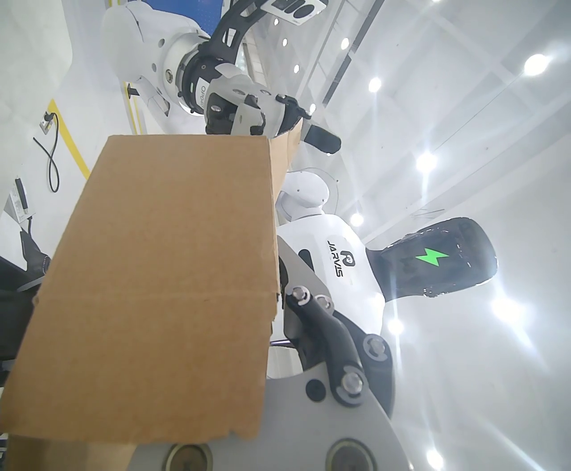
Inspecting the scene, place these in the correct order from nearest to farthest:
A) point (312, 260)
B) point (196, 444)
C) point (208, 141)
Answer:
point (196, 444) → point (208, 141) → point (312, 260)

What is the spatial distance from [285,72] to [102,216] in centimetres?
767.5

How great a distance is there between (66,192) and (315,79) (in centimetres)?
598.2

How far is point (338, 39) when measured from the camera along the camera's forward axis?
4565 millimetres

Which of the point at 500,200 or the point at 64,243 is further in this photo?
the point at 500,200

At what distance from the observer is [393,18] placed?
3642 mm

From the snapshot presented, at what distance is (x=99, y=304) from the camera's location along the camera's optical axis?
0.181 feet

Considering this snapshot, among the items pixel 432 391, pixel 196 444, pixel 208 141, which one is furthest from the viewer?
pixel 432 391

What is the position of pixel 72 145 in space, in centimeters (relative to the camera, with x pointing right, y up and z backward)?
(-142.7, 66.8, -141.7)

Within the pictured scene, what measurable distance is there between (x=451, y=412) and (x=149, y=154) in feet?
17.458

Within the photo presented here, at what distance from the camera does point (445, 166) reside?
3.665 metres

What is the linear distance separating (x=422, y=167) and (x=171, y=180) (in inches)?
191.98

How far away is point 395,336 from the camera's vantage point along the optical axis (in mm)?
4052

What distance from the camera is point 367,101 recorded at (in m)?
4.368

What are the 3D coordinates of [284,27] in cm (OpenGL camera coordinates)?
(32.4, 600.1, -569.3)

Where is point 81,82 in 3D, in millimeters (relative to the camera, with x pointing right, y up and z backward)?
(-1451, 1192, -1475)

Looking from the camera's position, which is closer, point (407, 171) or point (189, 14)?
point (189, 14)

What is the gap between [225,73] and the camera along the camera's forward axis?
18.8 centimetres

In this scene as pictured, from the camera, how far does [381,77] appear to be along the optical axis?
159.60 inches

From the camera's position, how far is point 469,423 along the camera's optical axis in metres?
3.017

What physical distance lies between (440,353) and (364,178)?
141.52 inches

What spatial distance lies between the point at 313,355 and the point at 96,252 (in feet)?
0.254

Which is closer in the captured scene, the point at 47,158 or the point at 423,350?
the point at 47,158
